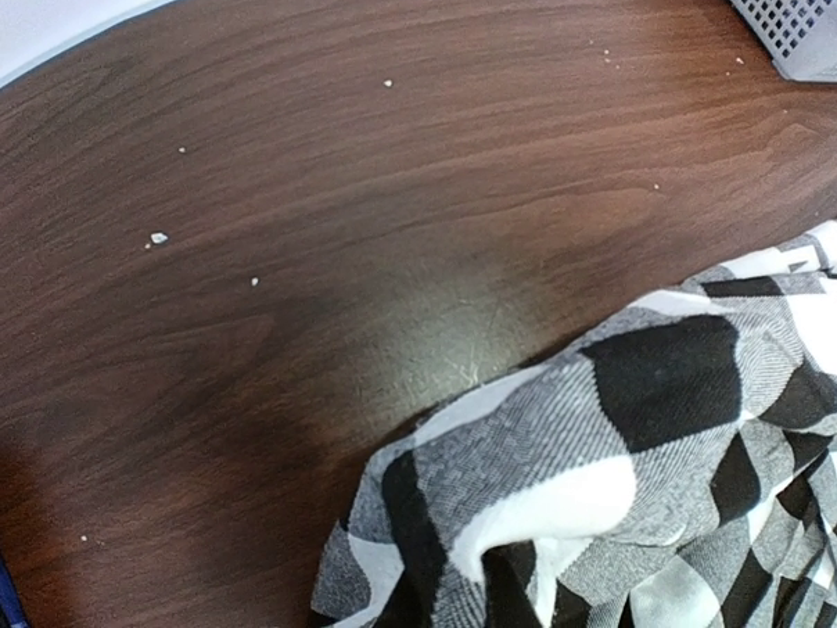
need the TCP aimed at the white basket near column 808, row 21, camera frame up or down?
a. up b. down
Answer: a
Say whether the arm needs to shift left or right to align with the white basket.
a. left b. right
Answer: b
